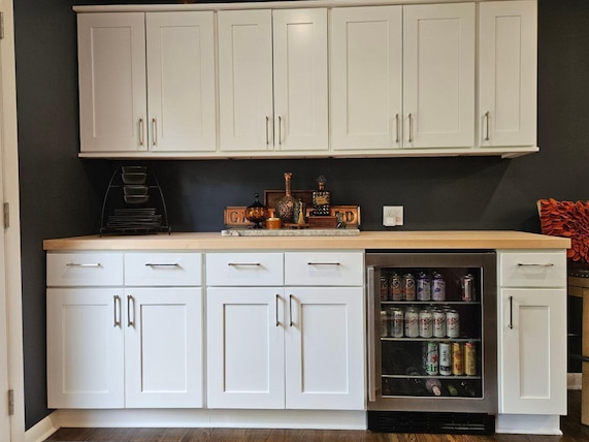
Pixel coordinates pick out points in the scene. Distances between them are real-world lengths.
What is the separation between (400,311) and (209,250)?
41.1 inches

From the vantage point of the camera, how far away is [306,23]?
2.44 metres

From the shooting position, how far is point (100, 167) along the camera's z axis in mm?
2822

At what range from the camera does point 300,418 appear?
7.45 ft

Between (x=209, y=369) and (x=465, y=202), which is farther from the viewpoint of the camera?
(x=465, y=202)

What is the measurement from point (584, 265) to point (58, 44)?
3123 millimetres

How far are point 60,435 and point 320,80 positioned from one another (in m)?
2.34

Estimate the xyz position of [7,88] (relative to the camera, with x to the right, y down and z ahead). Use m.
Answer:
(-1.30, -0.60, 2.00)

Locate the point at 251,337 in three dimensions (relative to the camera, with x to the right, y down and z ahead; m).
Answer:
(-0.22, 0.59, 2.22)

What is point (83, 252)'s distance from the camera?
225 cm

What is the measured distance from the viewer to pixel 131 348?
225 cm

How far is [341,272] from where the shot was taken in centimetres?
218

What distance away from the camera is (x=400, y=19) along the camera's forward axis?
2.38 metres

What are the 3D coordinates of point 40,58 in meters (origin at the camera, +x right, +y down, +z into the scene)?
(-1.29, -0.83, 2.24)

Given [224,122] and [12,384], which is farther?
[224,122]

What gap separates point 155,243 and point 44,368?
857 millimetres

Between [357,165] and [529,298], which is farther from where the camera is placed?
[357,165]

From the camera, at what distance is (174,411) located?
2.32 m

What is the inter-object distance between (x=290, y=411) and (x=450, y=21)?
2284 mm

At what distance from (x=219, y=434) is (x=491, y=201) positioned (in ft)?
6.89

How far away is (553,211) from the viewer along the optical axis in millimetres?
2546
